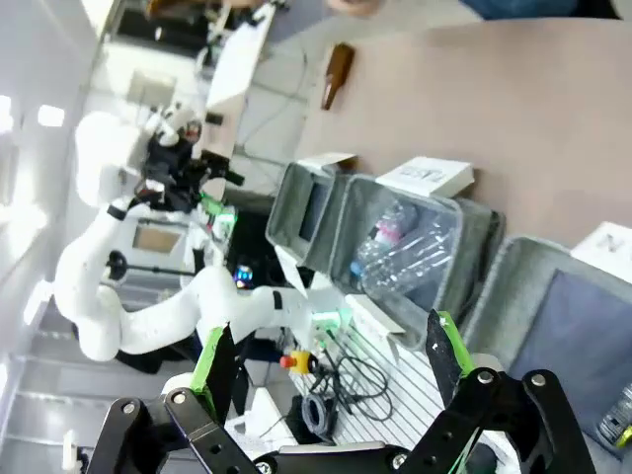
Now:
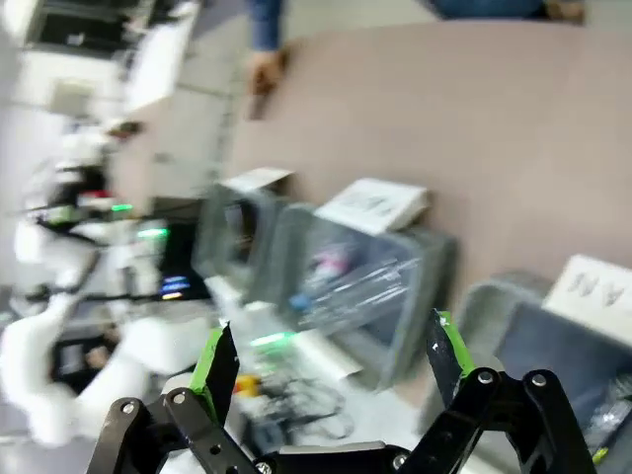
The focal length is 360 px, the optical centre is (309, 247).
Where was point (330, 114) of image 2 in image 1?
[395, 103]
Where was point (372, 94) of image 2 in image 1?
[432, 85]
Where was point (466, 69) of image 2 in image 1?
[512, 61]
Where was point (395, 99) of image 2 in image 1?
[451, 88]
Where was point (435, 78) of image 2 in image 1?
[486, 70]
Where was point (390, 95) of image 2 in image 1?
[447, 85]
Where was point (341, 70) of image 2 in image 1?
[405, 65]
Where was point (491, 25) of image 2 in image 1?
[532, 22]
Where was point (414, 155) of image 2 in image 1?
[466, 137]
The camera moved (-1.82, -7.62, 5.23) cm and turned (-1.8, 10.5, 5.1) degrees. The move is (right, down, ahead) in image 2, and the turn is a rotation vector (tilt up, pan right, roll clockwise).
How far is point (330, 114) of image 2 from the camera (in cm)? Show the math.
Same point in image 1: (395, 103)
Lens distortion: too large to triangulate
Depth: about 63.7 cm
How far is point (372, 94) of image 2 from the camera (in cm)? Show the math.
Same point in image 1: (432, 85)
Lens distortion: too large to triangulate
Depth: about 55.6 cm
